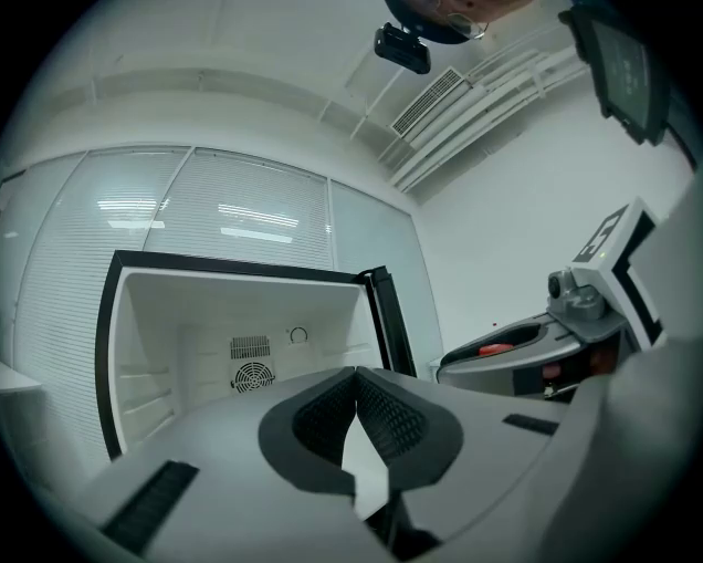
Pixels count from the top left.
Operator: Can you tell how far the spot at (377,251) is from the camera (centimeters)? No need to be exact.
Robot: 133 cm
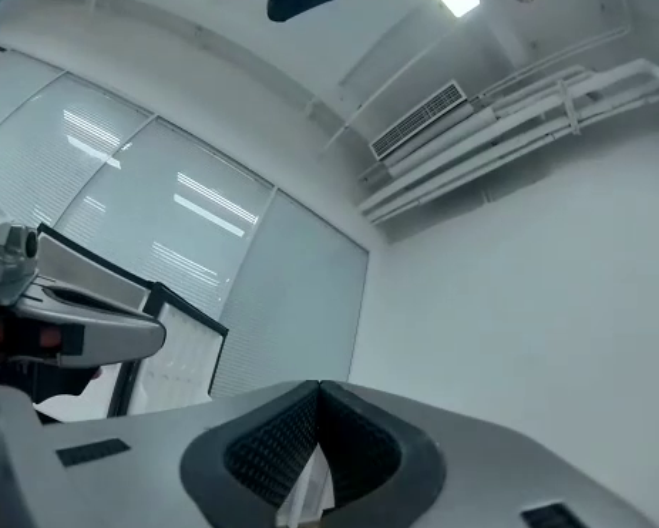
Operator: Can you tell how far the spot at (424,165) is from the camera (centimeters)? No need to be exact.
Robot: 162 cm
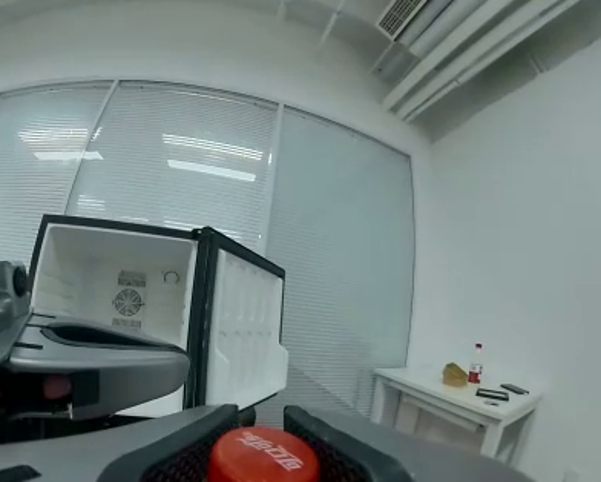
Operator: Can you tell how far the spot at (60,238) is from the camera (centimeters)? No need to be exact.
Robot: 39 cm
